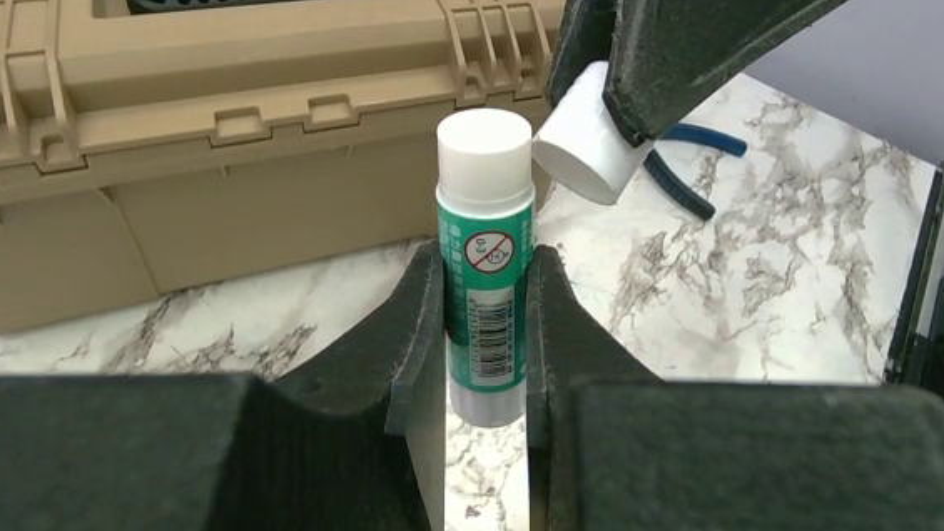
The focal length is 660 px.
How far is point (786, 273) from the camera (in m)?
0.585
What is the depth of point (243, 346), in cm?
45.8
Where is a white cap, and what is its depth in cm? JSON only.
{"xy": [578, 146], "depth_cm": 11.7}
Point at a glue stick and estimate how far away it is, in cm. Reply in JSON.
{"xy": [487, 192], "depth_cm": 11.9}
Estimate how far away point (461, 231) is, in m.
0.123
